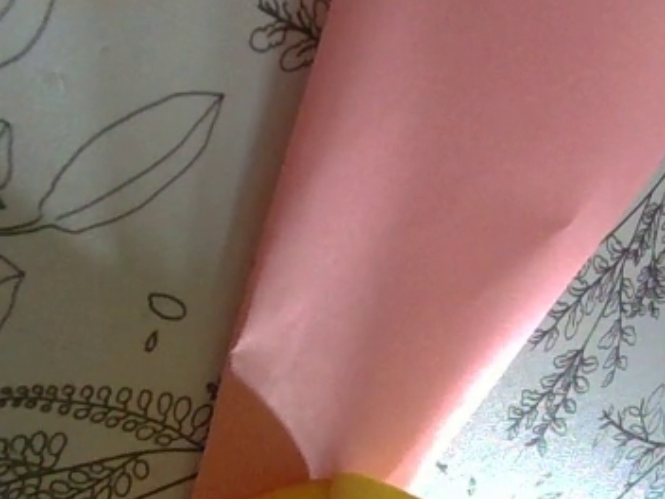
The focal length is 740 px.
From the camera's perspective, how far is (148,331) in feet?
0.25

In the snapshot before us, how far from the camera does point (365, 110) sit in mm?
77

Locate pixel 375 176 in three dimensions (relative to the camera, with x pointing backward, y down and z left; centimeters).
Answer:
(-8.0, -0.8, -0.5)

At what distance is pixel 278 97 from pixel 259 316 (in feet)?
0.08

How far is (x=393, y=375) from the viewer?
0.09 m

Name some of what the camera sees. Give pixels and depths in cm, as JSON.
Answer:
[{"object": "paper", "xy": [520, 112], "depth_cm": 8.8}]

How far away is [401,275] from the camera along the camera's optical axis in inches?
3.40

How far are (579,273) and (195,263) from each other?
0.204 feet

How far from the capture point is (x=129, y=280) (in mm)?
73

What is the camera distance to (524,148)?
0.296 ft

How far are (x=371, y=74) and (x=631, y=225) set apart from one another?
0.06 metres

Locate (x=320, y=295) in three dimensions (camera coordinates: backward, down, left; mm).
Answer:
(-82, 5, 1)

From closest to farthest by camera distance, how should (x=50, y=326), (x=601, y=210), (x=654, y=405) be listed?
(x=50, y=326) → (x=601, y=210) → (x=654, y=405)

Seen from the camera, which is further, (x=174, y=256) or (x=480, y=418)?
(x=480, y=418)

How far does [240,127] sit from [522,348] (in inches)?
2.24

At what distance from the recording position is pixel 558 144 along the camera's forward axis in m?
0.09

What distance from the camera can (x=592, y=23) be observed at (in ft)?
0.29

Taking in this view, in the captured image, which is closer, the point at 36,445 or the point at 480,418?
the point at 36,445
